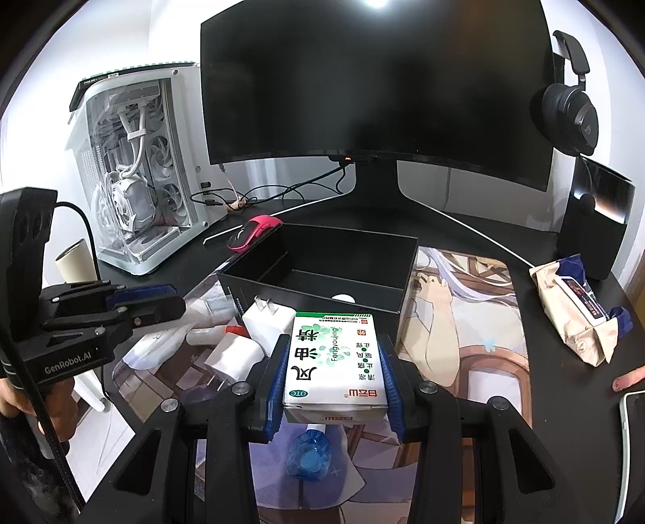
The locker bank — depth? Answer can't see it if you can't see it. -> can't see it
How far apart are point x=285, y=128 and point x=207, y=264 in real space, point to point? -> 265 mm
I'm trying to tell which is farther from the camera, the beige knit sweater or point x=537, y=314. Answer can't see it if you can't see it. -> can't see it
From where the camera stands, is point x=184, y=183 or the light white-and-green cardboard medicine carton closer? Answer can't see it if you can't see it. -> the light white-and-green cardboard medicine carton
